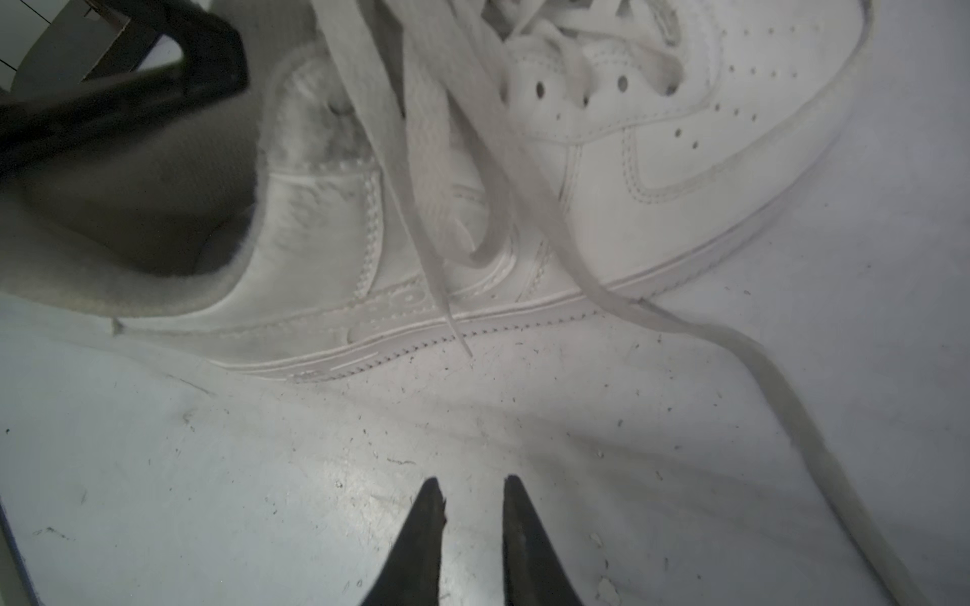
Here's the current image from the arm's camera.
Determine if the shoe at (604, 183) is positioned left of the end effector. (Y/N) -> N
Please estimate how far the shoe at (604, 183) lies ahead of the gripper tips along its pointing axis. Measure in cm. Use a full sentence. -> The forward offset of the shoe at (604, 183) from the gripper's fingertips along the tool axis is 4.3cm.
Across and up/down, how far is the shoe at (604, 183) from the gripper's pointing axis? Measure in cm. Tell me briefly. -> The gripper should go 3.8cm right and 7.2cm up.
